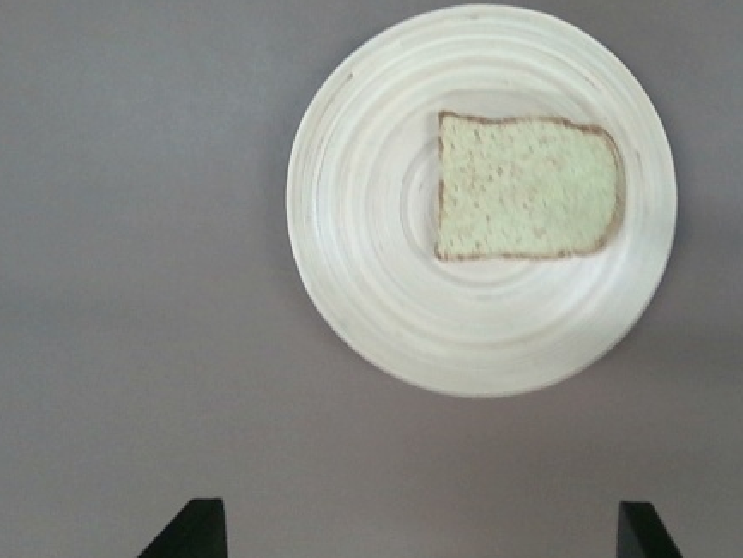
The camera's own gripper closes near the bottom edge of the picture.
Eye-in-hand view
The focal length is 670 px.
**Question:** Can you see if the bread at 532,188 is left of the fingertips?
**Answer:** no

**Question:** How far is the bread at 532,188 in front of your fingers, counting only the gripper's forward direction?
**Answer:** The bread at 532,188: 0.362 m.

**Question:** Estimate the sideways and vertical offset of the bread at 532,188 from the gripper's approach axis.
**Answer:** The gripper should go 0.063 m right and 0.109 m up.

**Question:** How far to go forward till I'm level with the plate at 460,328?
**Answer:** 0.392 m forward.

